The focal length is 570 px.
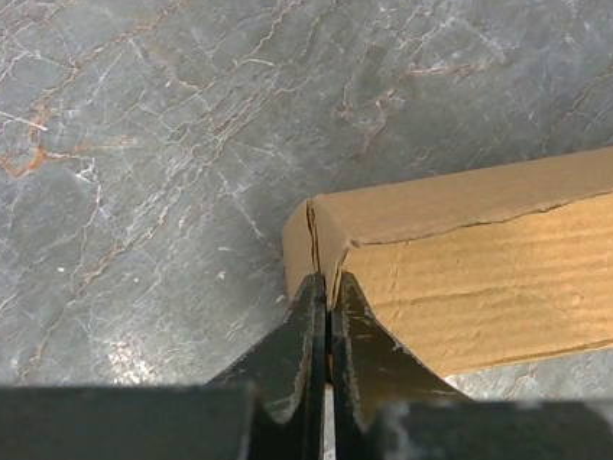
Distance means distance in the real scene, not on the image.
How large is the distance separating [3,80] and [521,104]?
22.3 cm

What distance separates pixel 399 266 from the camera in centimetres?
18.4

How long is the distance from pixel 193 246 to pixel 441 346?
0.11 meters

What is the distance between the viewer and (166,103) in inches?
9.43

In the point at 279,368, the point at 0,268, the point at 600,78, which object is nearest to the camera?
the point at 279,368

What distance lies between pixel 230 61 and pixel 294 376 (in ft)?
0.61

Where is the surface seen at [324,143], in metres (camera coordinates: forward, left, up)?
(0.245, -0.008, 0.037)

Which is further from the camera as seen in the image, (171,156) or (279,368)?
(171,156)

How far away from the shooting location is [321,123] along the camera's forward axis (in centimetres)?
24.6

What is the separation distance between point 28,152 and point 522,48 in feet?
0.73

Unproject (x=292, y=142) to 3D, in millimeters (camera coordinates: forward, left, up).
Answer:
(244, 6, 38)

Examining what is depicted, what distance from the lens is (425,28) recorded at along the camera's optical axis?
253 mm

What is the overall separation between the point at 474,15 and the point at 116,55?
0.527 ft

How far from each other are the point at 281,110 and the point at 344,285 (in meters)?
0.13

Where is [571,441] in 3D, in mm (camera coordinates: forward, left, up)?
(31, -15, -12)

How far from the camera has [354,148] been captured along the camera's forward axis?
0.25m

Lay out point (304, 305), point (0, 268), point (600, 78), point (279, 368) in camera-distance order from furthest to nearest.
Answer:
1. point (600, 78)
2. point (0, 268)
3. point (304, 305)
4. point (279, 368)

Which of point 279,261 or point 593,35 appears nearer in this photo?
point 279,261

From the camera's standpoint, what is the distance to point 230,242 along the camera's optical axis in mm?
238

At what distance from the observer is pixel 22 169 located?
0.23 m

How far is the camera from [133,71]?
0.784ft

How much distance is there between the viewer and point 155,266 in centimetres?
23.5

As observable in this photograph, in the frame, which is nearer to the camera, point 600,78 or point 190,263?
point 190,263
